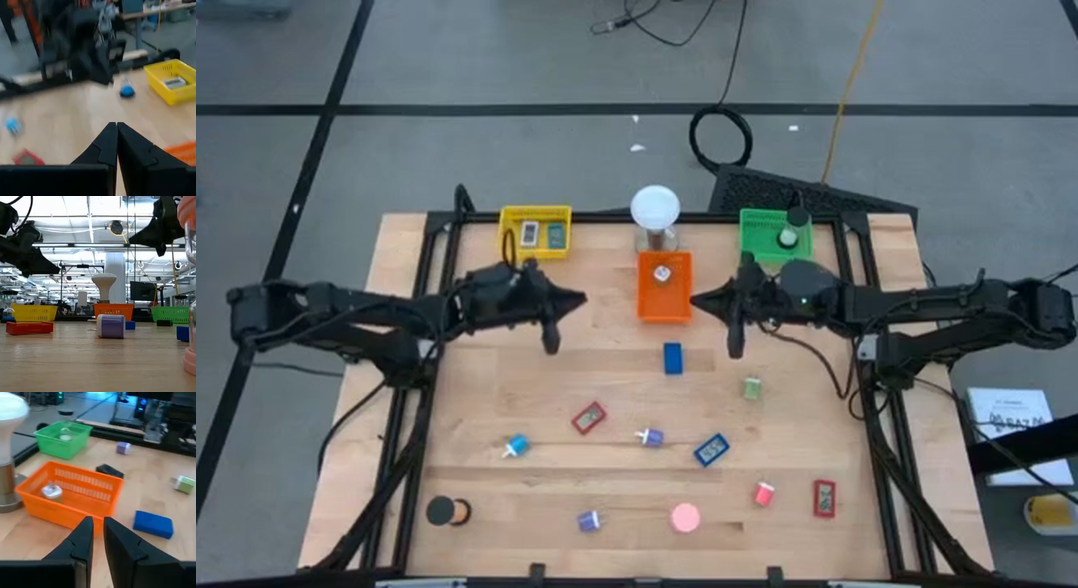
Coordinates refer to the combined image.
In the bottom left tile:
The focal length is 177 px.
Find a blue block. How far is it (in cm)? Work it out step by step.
Pixel: (153, 523)
Opposite edges: (134, 518), (173, 529)
Size in pixels = sqrt((173 - 134)^2 + (529 - 518)^2) = 41 px
True size ≈ 6.3 cm
Depth = focal length * true size / size in pixels = 177 * 6.3 / 41 = 27.2 cm
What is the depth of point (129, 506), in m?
0.343
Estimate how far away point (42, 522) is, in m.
0.293
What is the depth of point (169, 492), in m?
0.389
